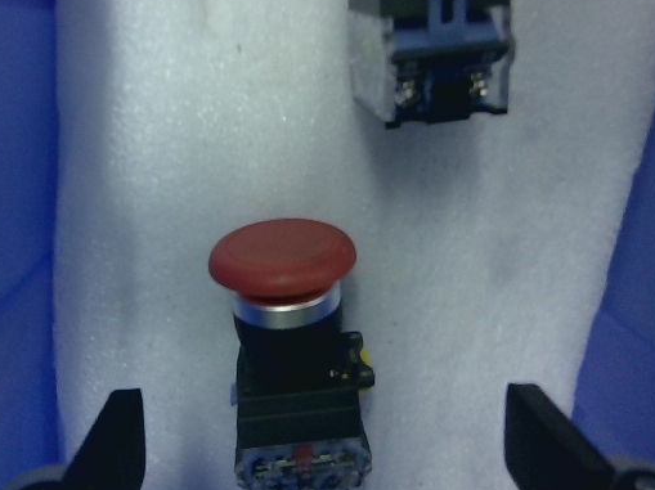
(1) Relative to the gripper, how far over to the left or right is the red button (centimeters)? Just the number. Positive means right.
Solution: -1.1
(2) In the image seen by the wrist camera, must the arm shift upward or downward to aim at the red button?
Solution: up
